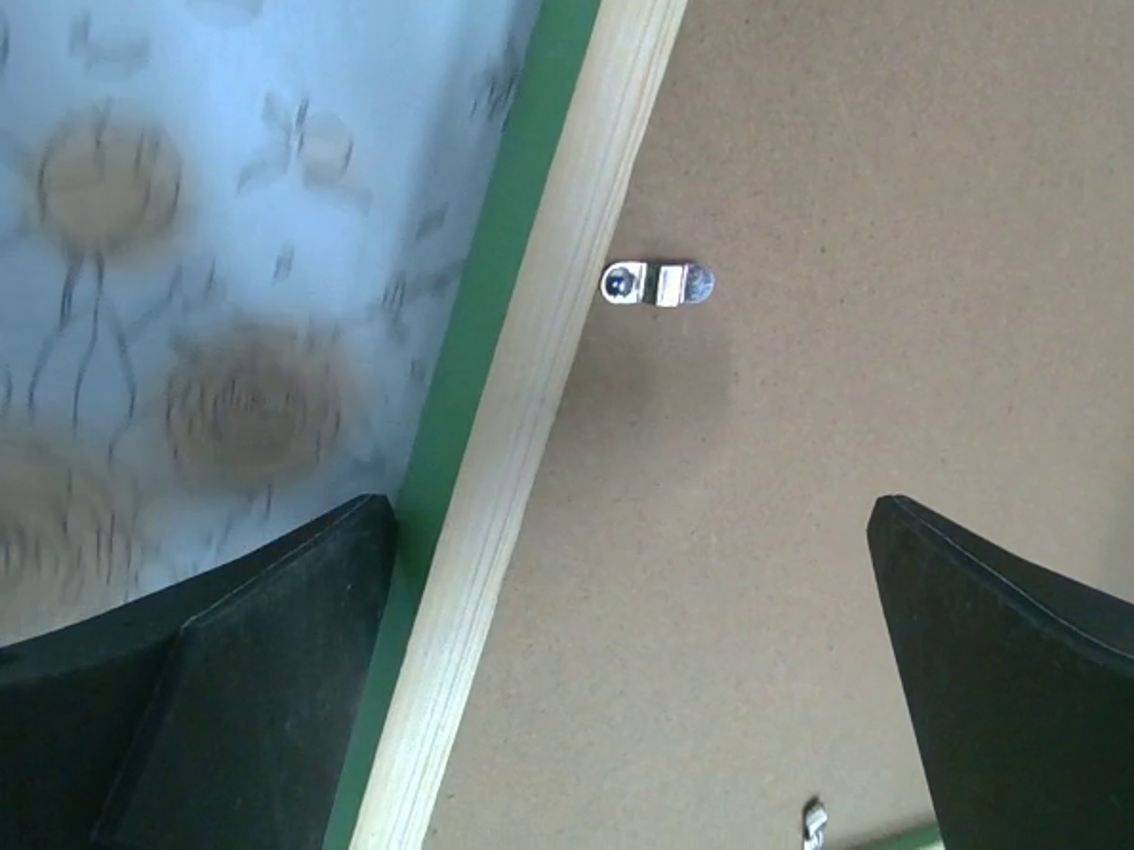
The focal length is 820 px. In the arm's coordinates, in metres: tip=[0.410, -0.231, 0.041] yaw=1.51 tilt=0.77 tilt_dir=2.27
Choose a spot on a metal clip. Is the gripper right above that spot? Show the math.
Metal clip: pixel (641, 283)
Going straight down, the gripper lands at: (575, 462)
Error right in the picture ~ 0.015 m
Error up in the picture ~ 0.035 m
Picture right, in the arm's axes = (cos(yaw), sin(yaw)) = (cos(1.51), sin(1.51)) = (0.061, 0.998)
Picture up, in the arm's axes = (-sin(yaw), cos(yaw)) = (-0.998, 0.061)
Move = error right * picture right + error up * picture up = 0.015 * (0.061, 0.998) + 0.035 * (-0.998, 0.061) = (-0.034, 0.017) m
New position = tip + move = (0.410, -0.231) + (-0.034, 0.017) = (0.376, -0.214) m
Length of the move = sqrt((-0.034)**2 + 0.017**2) = 0.038 m
Lined up (within 0.02 m)? 0.038 >= 0.02, so no
